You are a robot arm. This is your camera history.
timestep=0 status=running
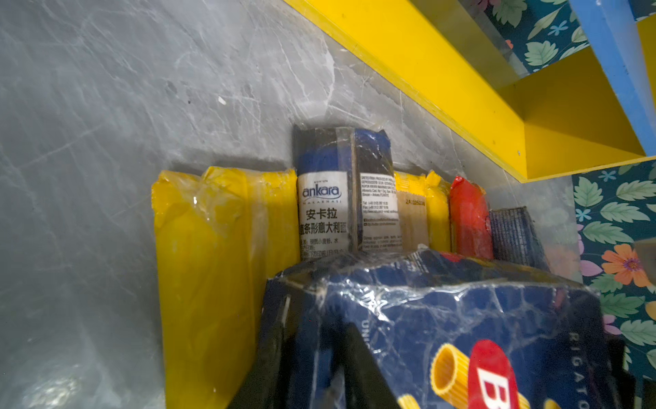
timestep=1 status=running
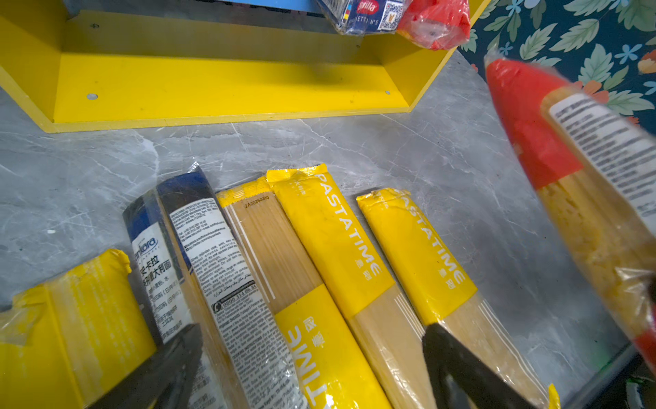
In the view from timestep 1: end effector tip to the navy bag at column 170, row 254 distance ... 0.148m
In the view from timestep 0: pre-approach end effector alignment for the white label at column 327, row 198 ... right: 0.010m and up: 0.020m
